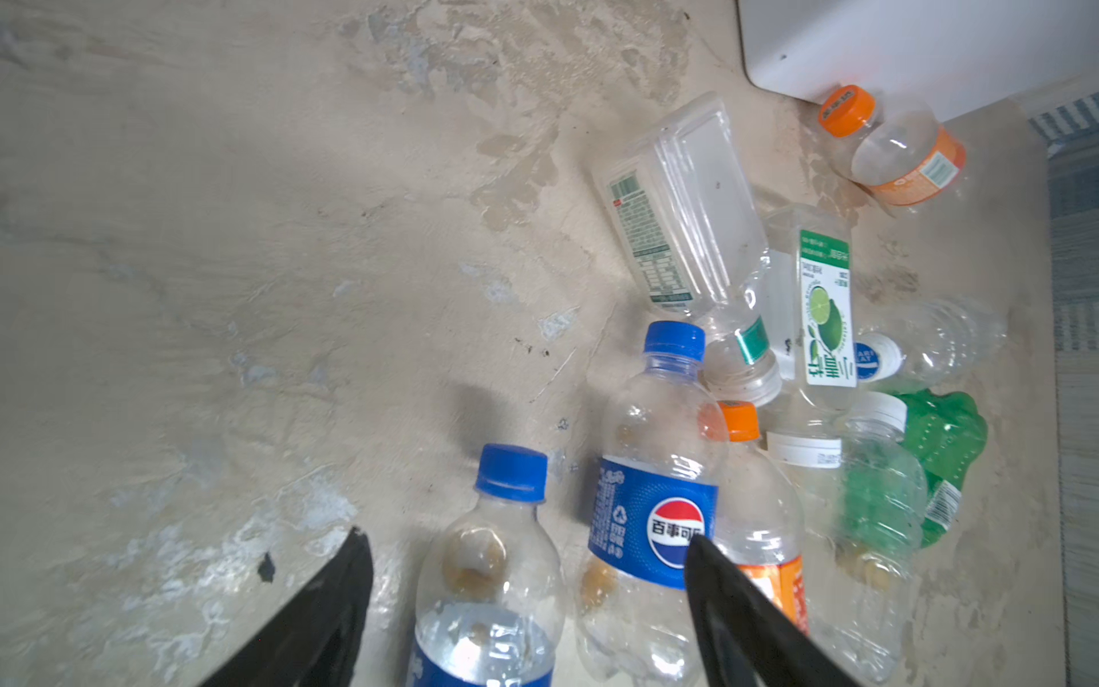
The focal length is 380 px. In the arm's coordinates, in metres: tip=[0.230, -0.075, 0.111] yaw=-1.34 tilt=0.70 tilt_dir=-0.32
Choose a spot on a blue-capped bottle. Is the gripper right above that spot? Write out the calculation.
Blue-capped bottle: pixel (490, 590)
Where the gripper would land: (439, 469)
Gap right in the picture ~ 0.010 m
Gap up in the picture ~ -0.033 m
Picture right, in the arm's axes = (cos(yaw), sin(yaw)) = (cos(-1.34), sin(-1.34)) = (0.229, -0.973)
Picture up, in the arm's axes = (-sin(yaw), cos(yaw)) = (0.973, 0.229)
Move = gap right * picture right + gap up * picture up = 0.010 * (0.229, -0.973) + (-0.033) * (0.973, 0.229) = (-0.030, -0.017) m
Goal = tip + move = (0.230, -0.075) + (-0.030, -0.017) = (0.200, -0.092) m
Distance to move = sqrt((-0.030)**2 + (-0.017)**2) = 0.034 m
Lined up (within 0.02 m)? 0.034 >= 0.02, so no
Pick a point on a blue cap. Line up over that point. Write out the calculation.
Blue cap: pixel (513, 468)
Where the gripper would land: (439, 469)
Gap right in the picture ~ 0.022 m
Gap up in the picture ~ 0.006 m
Picture right, in the arm's axes = (cos(yaw), sin(yaw)) = (cos(-1.34), sin(-1.34)) = (0.229, -0.973)
Picture up, in the arm's axes = (-sin(yaw), cos(yaw)) = (0.973, 0.229)
Move = gap right * picture right + gap up * picture up = 0.022 * (0.229, -0.973) + 0.006 * (0.973, 0.229) = (0.011, -0.020) m
Goal = tip + move = (0.230, -0.075) + (0.011, -0.020) = (0.241, -0.095) m
Distance to move = sqrt(0.011**2 + (-0.020)**2) = 0.023 m
Lined up before moving (within 0.02 m)? 0.023 >= 0.02, so no
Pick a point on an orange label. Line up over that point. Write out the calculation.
Orange label: pixel (940, 168)
Where the gripper would land: (439, 469)
Gap right in the picture ~ 0.374 m
Gap up in the picture ~ 0.193 m
Picture right, in the arm's axes = (cos(yaw), sin(yaw)) = (cos(-1.34), sin(-1.34)) = (0.229, -0.973)
Picture up, in the arm's axes = (-sin(yaw), cos(yaw)) = (0.973, 0.229)
Move = gap right * picture right + gap up * picture up = 0.374 * (0.229, -0.973) + 0.193 * (0.973, 0.229) = (0.273, -0.320) m
Goal = tip + move = (0.230, -0.075) + (0.273, -0.320) = (0.503, -0.395) m
Distance to move = sqrt(0.273**2 + (-0.320)**2) = 0.421 m
Lined up before moving (within 0.02 m)? 0.421 >= 0.02, so no
